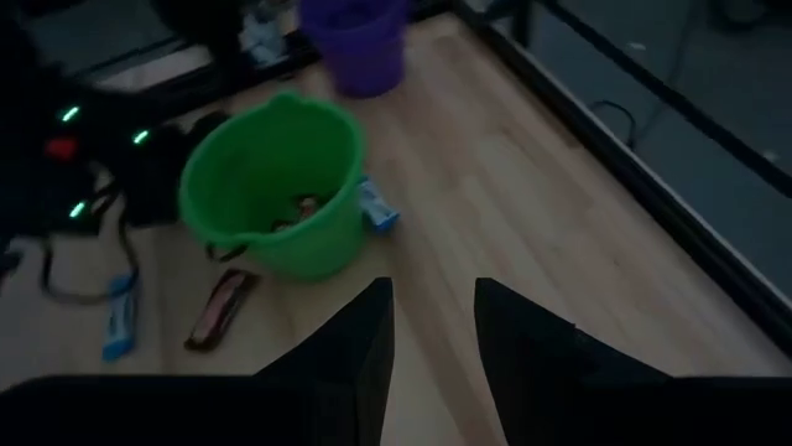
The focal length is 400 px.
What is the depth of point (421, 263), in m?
0.427
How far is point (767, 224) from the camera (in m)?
1.282
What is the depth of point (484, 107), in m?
0.535
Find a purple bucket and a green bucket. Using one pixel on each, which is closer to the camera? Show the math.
Purple bucket: at (344, 19), depth ~ 59.1 cm
Green bucket: at (281, 154), depth ~ 43.0 cm
Comparison: 43.0 < 59.1
Closer to the camera: green bucket
